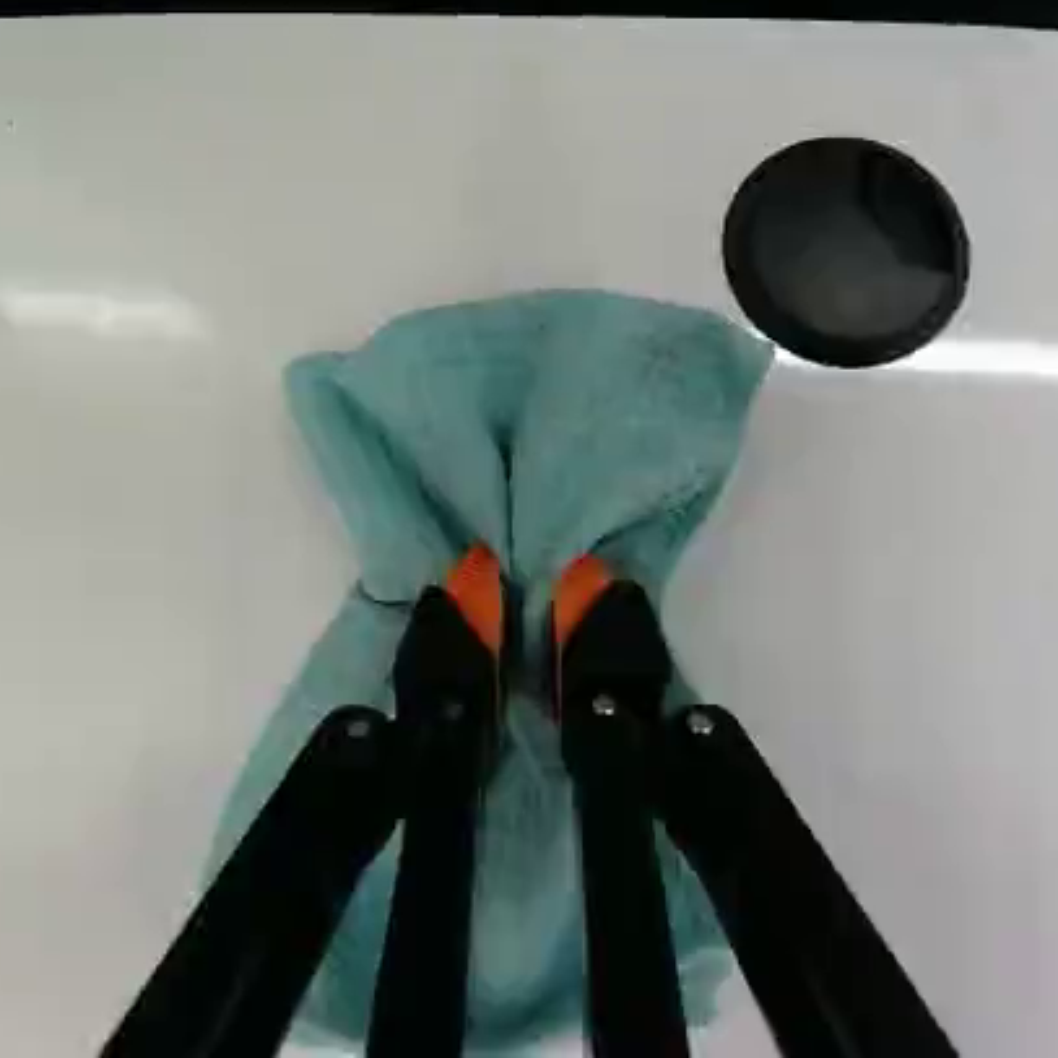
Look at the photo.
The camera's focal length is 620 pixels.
the round black disc seen at (843, 250) span across	9.1 centimeters.
deeper object, the round black disc seen at (843, 250) vs the towel seen at (539, 419)	The round black disc.
